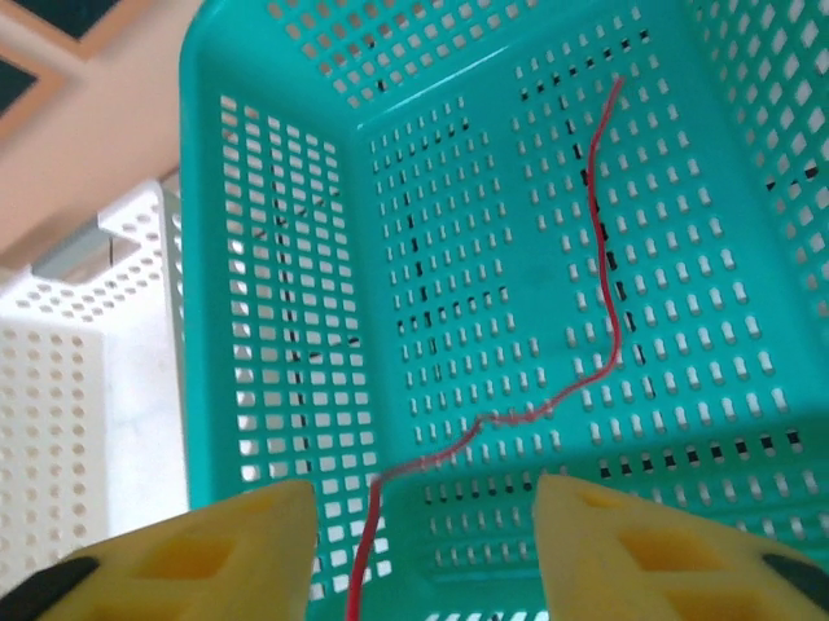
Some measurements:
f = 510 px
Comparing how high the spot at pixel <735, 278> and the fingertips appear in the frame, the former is higher.
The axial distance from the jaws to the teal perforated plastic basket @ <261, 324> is 15 centimetres.
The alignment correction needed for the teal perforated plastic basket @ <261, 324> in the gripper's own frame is 7 centimetres to the left and 4 centimetres down.
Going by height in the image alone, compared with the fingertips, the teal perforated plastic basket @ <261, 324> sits higher.
